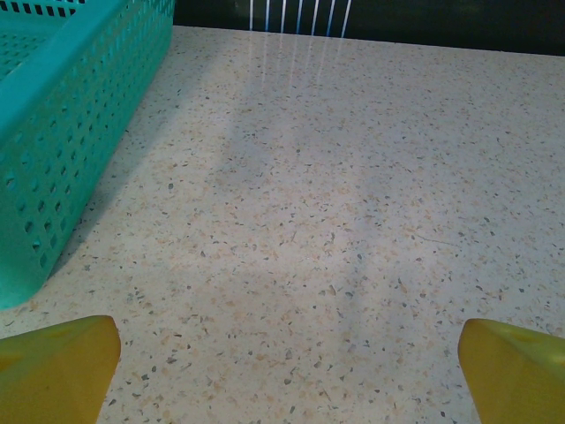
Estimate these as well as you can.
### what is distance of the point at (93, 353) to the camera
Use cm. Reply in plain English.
The depth of the point at (93, 353) is 8.3 cm.

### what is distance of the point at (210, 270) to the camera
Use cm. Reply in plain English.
The depth of the point at (210, 270) is 18.5 cm.

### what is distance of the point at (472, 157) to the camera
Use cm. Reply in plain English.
The depth of the point at (472, 157) is 27.3 cm.

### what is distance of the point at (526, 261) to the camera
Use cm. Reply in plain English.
The depth of the point at (526, 261) is 21.0 cm.

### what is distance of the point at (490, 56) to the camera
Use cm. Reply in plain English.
The depth of the point at (490, 56) is 40.5 cm.

